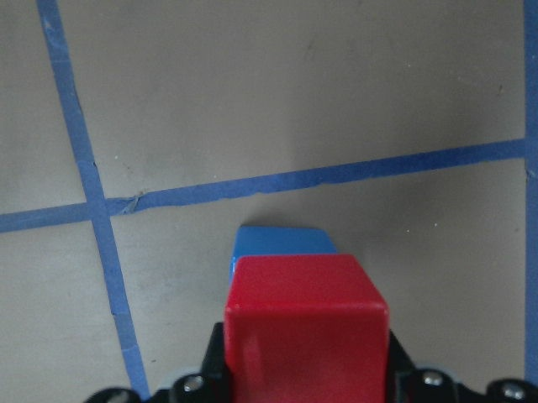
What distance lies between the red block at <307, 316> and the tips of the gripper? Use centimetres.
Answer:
5.1 cm.
